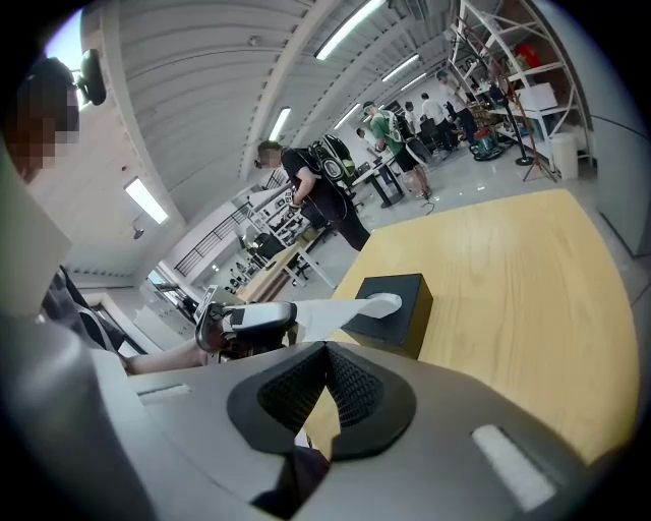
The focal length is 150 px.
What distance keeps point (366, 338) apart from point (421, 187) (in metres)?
2.629

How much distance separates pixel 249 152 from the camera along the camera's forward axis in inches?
105.15

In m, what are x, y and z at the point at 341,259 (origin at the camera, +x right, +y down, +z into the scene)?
(0.242, -0.086, 2.478)

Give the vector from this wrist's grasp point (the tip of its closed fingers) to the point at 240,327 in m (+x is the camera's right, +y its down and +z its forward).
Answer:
(-0.091, 0.018, 0.051)

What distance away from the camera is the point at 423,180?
195.9 centimetres

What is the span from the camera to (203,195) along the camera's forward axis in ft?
8.917

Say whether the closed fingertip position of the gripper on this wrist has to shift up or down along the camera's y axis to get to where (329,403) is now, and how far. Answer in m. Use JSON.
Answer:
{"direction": "down", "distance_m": 0.193}

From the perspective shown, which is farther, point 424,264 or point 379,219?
point 379,219

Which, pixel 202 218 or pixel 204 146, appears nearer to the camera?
pixel 204 146

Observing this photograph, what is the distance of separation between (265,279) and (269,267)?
357mm

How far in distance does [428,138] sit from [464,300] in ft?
14.054

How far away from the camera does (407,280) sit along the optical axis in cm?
22.4

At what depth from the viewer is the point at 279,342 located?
0.168 meters

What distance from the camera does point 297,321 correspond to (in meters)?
0.152

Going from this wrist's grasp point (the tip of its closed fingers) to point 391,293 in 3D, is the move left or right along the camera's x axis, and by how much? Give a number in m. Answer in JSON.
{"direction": "right", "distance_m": 0.108}

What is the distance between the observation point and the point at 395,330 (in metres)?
0.182

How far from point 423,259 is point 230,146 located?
11.369ft

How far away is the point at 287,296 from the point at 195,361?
2.819 meters

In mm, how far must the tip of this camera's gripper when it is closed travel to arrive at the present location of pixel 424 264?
309

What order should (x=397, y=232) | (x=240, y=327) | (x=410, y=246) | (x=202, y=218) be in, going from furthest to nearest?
(x=202, y=218) > (x=397, y=232) > (x=410, y=246) > (x=240, y=327)

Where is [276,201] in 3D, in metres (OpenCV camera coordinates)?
(-1.375, -1.740, 3.953)

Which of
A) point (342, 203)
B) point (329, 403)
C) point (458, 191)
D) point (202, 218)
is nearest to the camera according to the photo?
point (329, 403)

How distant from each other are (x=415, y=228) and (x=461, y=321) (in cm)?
31.5

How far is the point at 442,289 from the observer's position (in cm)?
23.9

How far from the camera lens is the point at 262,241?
254.3cm

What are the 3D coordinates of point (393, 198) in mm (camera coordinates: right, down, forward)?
(1331, -1324, 2798)

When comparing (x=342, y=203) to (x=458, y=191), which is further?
(x=458, y=191)
